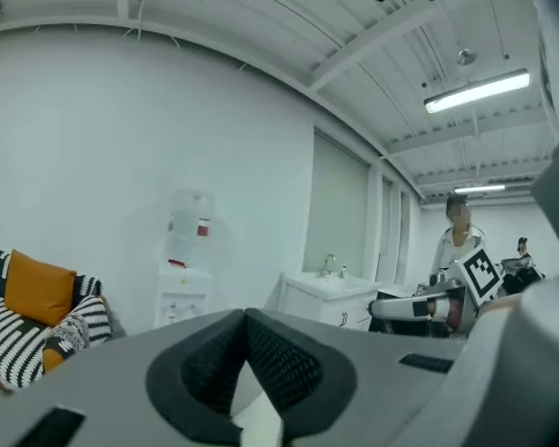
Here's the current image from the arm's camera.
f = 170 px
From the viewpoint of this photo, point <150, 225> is 93.6 cm away.
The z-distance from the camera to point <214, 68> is 118.4 cm.
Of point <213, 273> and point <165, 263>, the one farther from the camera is point <213, 273>.
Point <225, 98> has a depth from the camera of 125.3 cm.
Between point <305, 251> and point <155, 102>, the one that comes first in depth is point <155, 102>.
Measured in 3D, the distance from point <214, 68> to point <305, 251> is 204.4 cm.
